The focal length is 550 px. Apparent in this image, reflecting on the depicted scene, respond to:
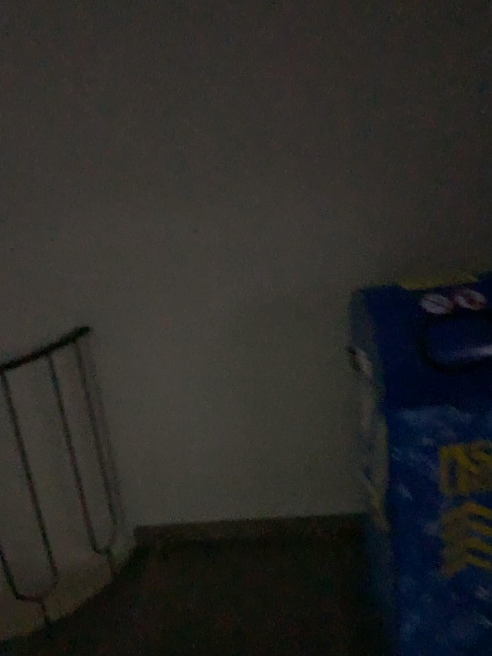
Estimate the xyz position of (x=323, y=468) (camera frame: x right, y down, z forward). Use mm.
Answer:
(292, 554, 2057)

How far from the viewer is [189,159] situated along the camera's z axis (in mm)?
1766

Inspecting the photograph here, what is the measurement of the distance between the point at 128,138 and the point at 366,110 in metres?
0.75

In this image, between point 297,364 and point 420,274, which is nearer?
point 420,274

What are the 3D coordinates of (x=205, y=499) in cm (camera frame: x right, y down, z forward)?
(-16, 70, 214)

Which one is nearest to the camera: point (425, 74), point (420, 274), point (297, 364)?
point (425, 74)

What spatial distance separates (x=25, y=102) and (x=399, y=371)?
143 centimetres

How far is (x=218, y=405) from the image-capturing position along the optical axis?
2018mm

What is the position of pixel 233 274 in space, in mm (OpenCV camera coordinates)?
(-40, -158, 1867)

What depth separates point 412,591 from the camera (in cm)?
145

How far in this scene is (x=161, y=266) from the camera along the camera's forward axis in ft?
6.17

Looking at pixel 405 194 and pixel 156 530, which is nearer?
pixel 405 194

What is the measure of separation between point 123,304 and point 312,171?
789 mm

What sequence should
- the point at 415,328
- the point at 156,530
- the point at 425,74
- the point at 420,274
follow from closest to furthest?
the point at 415,328, the point at 425,74, the point at 420,274, the point at 156,530

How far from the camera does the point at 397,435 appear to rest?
1320 mm

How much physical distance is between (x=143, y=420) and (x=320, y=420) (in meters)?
0.66

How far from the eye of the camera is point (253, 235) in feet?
5.98

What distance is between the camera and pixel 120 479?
2158 millimetres

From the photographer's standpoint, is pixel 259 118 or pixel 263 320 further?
pixel 263 320

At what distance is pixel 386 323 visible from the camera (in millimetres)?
1233

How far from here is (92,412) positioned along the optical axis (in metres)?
2.07

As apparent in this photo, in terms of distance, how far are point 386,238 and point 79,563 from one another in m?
1.78

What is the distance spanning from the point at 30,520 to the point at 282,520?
1031mm
